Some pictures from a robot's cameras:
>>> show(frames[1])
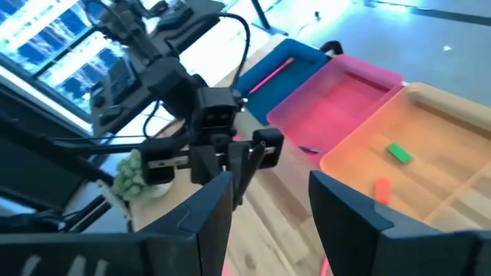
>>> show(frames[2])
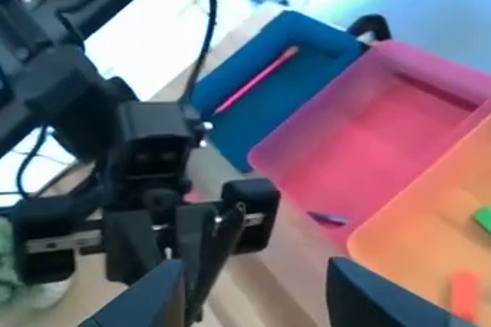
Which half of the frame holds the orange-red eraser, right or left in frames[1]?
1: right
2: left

1

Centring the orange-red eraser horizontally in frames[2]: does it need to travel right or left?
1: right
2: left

2

